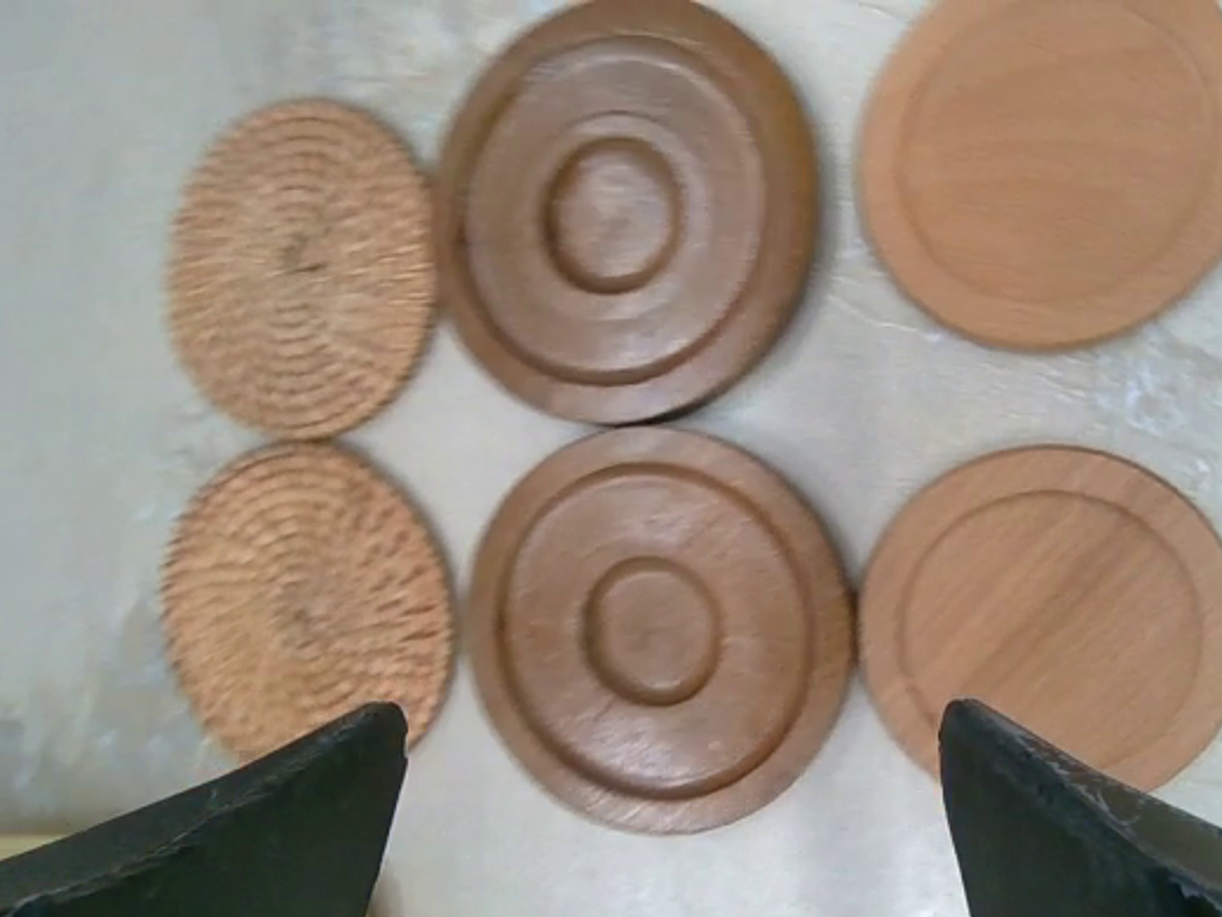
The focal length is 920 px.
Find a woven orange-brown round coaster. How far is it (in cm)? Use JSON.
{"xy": [299, 280], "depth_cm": 27.0}
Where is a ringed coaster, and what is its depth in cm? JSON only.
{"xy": [627, 174], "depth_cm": 24.0}
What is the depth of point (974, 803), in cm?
12.9
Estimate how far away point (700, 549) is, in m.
0.24
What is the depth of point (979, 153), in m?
0.22
